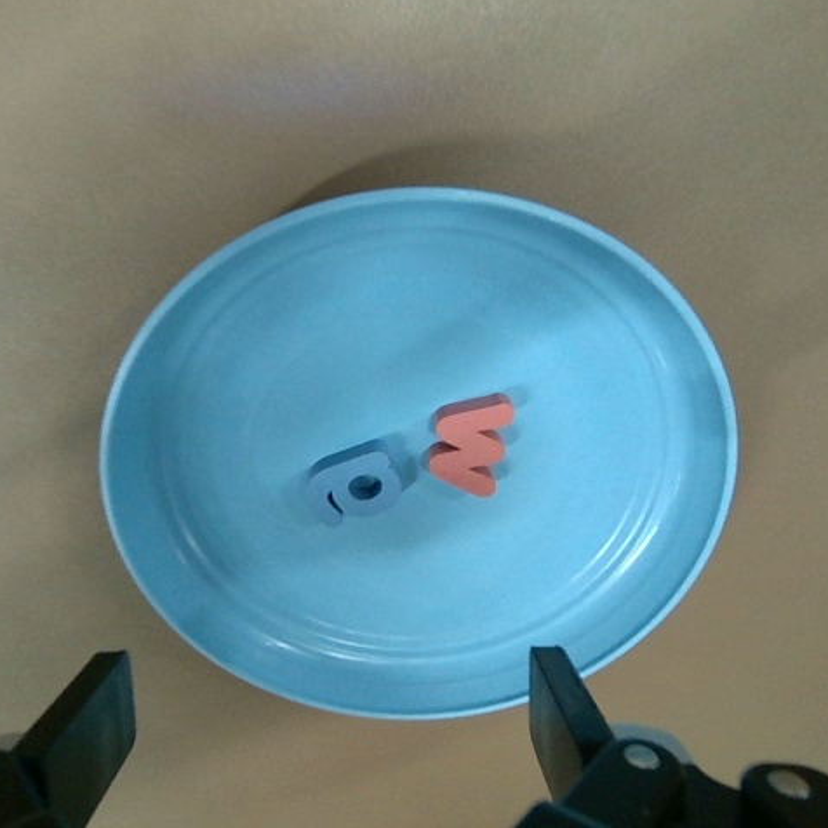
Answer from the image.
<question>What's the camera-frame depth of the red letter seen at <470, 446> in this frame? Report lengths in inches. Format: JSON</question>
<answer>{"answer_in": 8.6}</answer>
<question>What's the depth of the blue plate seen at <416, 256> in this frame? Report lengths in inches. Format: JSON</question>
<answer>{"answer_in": 7.7}</answer>
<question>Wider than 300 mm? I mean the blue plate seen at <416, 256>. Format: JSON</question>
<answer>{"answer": false}</answer>
